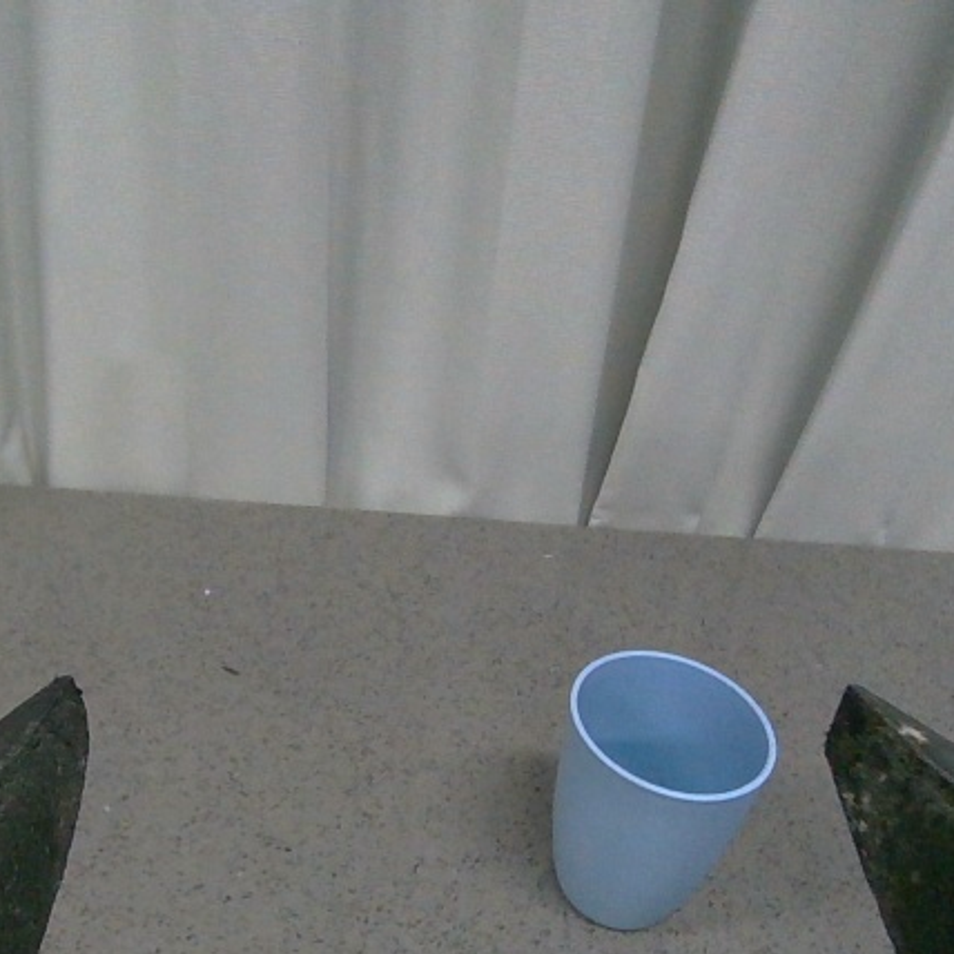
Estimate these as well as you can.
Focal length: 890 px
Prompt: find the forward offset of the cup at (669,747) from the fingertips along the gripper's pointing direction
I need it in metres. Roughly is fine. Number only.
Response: 0.22

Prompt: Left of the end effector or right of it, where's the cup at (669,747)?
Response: right

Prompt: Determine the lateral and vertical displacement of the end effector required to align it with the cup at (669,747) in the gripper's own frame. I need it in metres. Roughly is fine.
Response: 0.12 right and 0.20 down

